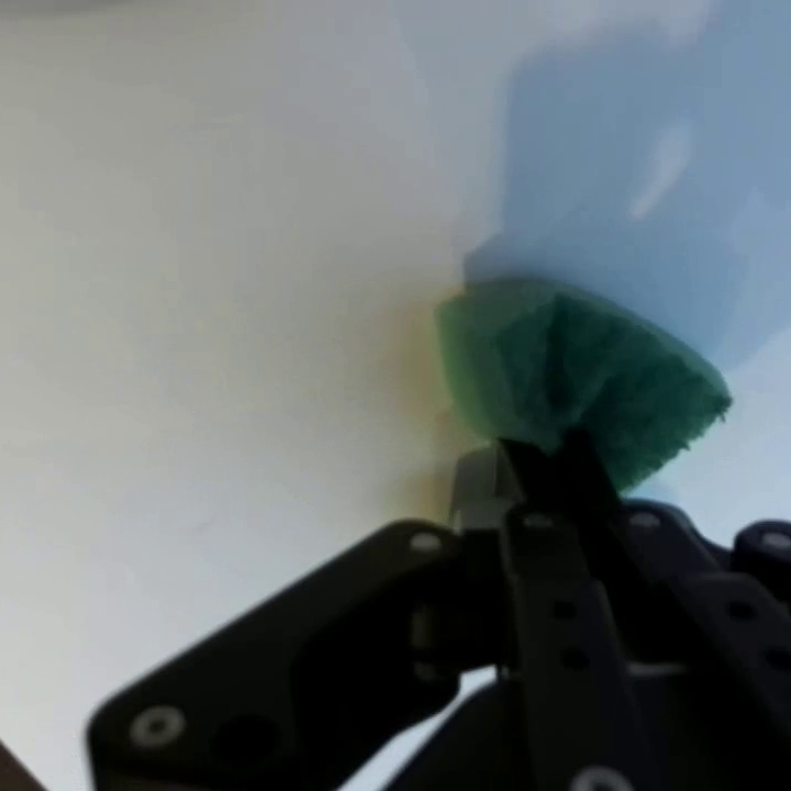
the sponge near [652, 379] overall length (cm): 5.9
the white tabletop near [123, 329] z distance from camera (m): 0.163
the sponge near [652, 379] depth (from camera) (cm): 15.9
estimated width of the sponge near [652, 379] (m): 0.032
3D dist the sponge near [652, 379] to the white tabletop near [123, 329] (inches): 4.2
